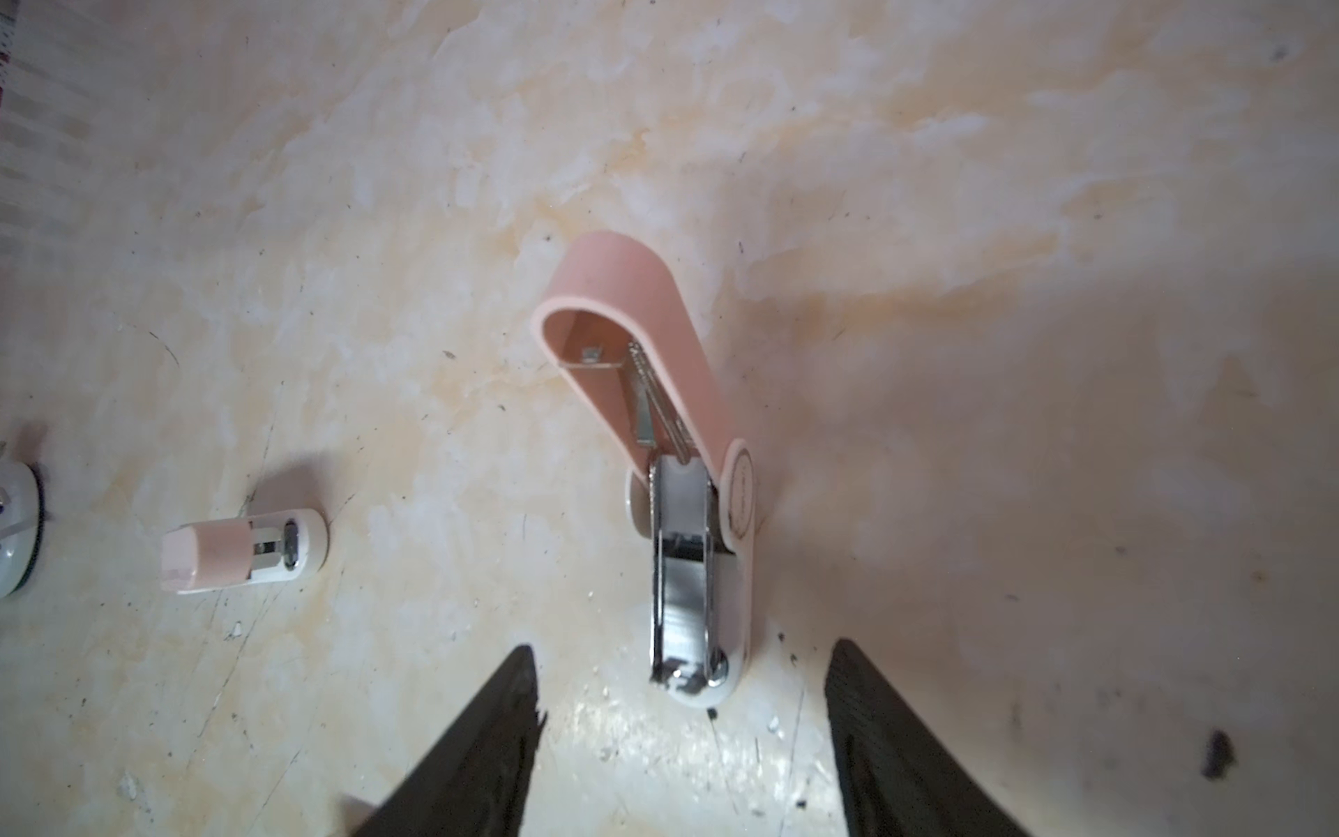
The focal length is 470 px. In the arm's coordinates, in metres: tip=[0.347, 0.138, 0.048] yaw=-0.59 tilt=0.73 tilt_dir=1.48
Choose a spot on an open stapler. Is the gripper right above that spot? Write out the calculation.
Open stapler: pixel (689, 579)
Going straight down, the gripper lands at: (709, 643)
Error right in the image ~ -0.004 m
Error up in the image ~ 0.014 m
Image right, in the arm's axes = (cos(yaw), sin(yaw)) = (cos(-0.59), sin(-0.59)) = (0.831, -0.556)
Image up, in the arm's axes = (-sin(yaw), cos(yaw)) = (0.556, 0.831)
Move = error right * image right + error up * image up = -0.004 * (0.831, -0.556) + 0.014 * (0.556, 0.831) = (0.004, 0.014) m
New position = tip + move = (0.347, 0.138) + (0.004, 0.014) = (0.351, 0.152) m
Length of the move = sqrt(0.004**2 + 0.014**2) = 0.015 m
Lined up (within 0.02 m)? 0.015 < 0.02, so yes
